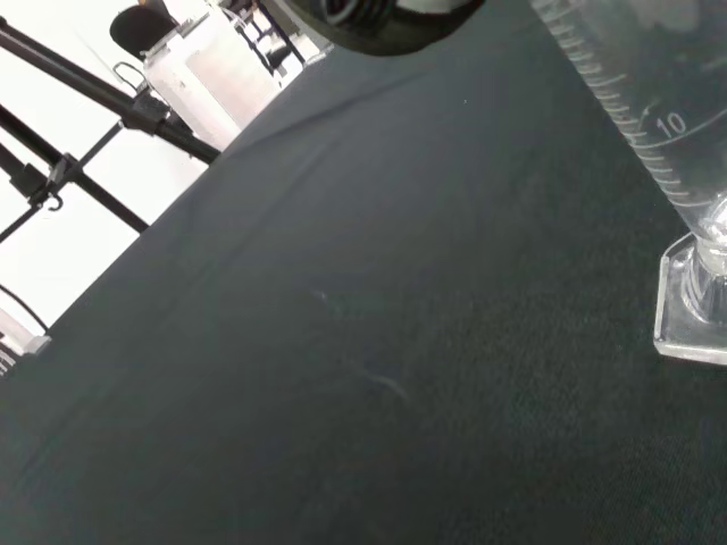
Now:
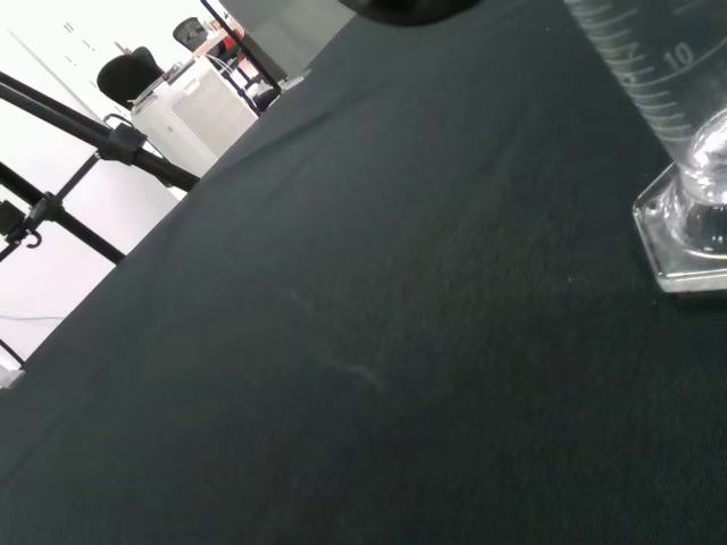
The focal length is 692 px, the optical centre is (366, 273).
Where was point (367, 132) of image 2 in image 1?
[392, 129]
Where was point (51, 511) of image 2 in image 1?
[91, 483]
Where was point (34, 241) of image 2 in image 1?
[56, 204]
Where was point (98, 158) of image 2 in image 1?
[121, 127]
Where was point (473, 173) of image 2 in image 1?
[497, 193]
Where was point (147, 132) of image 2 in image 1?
[161, 87]
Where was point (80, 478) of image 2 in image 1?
[117, 454]
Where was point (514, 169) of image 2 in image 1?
[536, 196]
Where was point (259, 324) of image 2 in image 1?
[288, 320]
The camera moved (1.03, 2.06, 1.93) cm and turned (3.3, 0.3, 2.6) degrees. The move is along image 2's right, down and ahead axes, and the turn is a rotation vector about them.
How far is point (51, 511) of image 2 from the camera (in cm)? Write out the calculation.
Same point in image 1: (91, 483)
Lens distortion: small
Corrected for the turn = (91, 483) rotated by (-3.3, -0.3, -2.6) degrees = (92, 541)
Disparity in x = 92 - 51 = 41 px
Pixels from centre = 92 - 366 = -274 px
Depth = (focal length · move right - pixels from centre · move ahead) / disparity = (692 · 1.03 - (-274) · 1.93) / 41 = (712.76 - (-528.82)) / 41 = 1241.58 / 41 = 30.3 cm
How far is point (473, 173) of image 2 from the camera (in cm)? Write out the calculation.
Same point in image 1: (497, 193)
Lens distortion: small
Corrected for the turn = (497, 193) rotated by (-3.3, -0.3, -2.6) degrees = (490, 227)
Disparity in y = 227 - 173 = 54 px
Pixels from centre = 227 - 273 = -46 px
Depth = (focal length · move down - pixels from centre · move ahead) / disparity = (692 · 2.06 - (-46) · 1.93) / 54 = (1425.52 - (-88.78)) / 54 = 1514.3 / 54 = 28.0 cm
